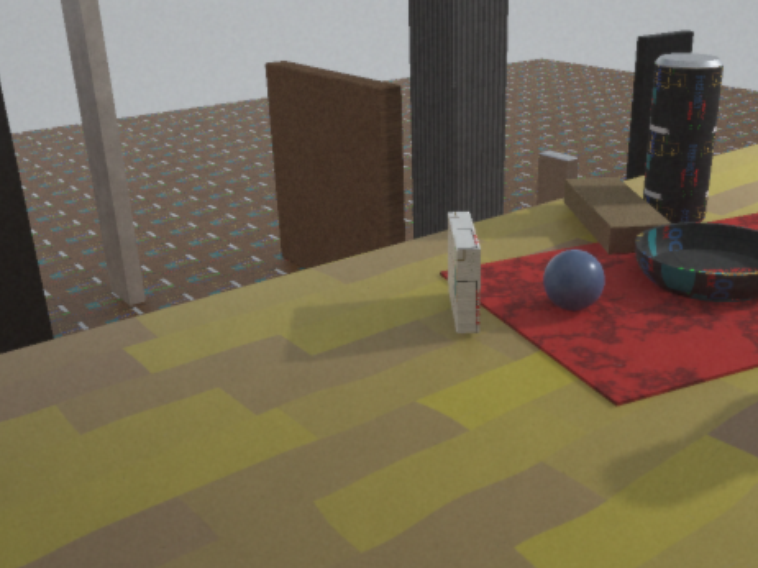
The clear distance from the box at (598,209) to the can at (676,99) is 0.004 m.
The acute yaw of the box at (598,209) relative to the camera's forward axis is 3°.
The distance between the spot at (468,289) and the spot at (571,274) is 0.070 m.
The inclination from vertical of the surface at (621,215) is 90°.
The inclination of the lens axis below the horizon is 22°.
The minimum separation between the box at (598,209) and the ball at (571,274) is 0.090 m.
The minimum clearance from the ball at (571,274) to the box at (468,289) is 0.045 m.
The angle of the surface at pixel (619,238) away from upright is 0°.
